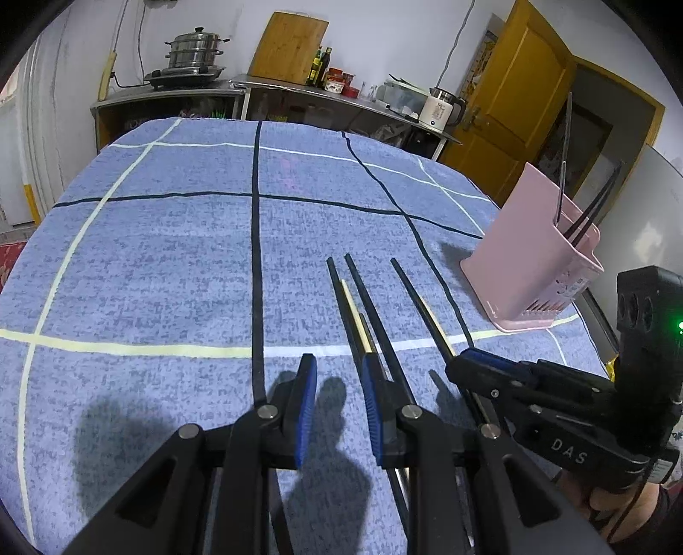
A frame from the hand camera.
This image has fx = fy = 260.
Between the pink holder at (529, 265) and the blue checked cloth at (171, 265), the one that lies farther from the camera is the pink holder.
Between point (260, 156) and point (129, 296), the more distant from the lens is point (260, 156).
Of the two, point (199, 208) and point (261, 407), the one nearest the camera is point (261, 407).
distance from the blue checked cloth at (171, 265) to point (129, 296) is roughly 0.04 m
